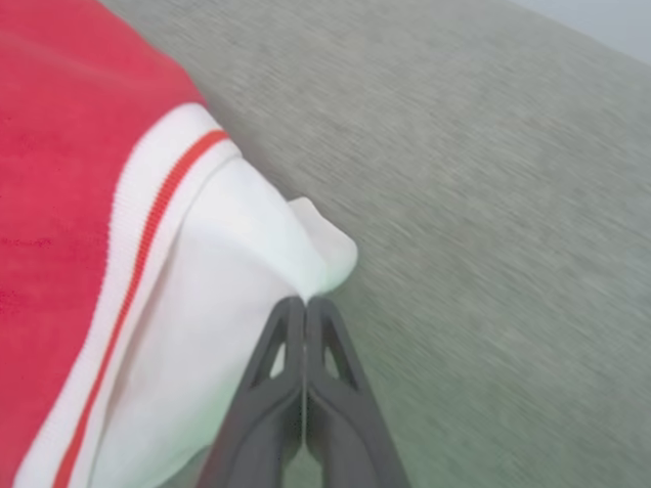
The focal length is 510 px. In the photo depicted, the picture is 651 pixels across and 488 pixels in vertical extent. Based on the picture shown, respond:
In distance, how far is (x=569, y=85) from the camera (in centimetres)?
22.1

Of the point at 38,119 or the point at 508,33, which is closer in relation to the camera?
the point at 38,119

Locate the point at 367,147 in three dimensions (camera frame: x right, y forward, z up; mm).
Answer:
(16, 192, 36)

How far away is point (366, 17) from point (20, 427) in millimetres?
204

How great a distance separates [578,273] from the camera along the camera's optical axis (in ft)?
0.58

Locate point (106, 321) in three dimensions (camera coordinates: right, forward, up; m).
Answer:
(-0.053, 0.123, -0.019)

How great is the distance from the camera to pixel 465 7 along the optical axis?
0.24 m

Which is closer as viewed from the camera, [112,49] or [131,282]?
[131,282]

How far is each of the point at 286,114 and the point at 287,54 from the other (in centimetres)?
3.3

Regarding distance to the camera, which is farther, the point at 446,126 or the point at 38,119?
the point at 446,126

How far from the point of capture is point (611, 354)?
167 millimetres

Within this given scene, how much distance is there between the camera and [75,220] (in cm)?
13.2

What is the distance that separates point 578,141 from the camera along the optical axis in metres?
0.21

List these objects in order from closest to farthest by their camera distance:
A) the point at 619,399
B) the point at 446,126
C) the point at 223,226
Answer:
1. the point at 223,226
2. the point at 619,399
3. the point at 446,126

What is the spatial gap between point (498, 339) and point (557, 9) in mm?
322

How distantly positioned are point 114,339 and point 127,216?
31 millimetres

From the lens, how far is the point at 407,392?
6.13 inches

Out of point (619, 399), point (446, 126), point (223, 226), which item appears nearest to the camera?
point (223, 226)

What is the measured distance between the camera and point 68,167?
0.442 ft

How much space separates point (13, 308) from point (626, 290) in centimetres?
18.9

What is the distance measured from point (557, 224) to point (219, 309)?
5.07 inches

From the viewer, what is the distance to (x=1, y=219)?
133 millimetres

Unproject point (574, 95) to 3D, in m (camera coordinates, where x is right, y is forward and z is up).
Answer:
(0.106, 0.218, 0.063)
